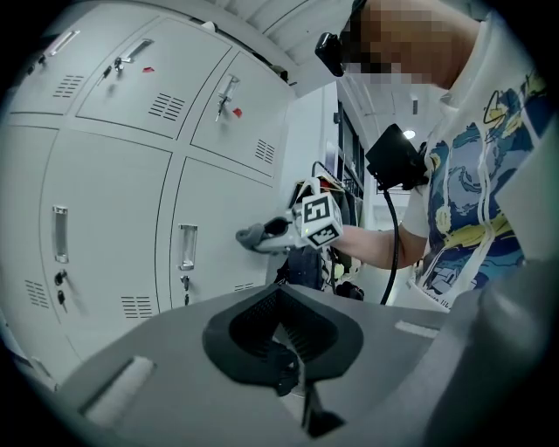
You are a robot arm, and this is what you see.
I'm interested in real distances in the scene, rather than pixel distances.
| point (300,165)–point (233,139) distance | 3.3 feet |
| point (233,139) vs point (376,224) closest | Point (233,139) |
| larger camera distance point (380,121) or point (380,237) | Point (380,121) |
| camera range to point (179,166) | 0.8 feet |
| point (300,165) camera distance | 4.0 feet |
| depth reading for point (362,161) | 14.3 feet |
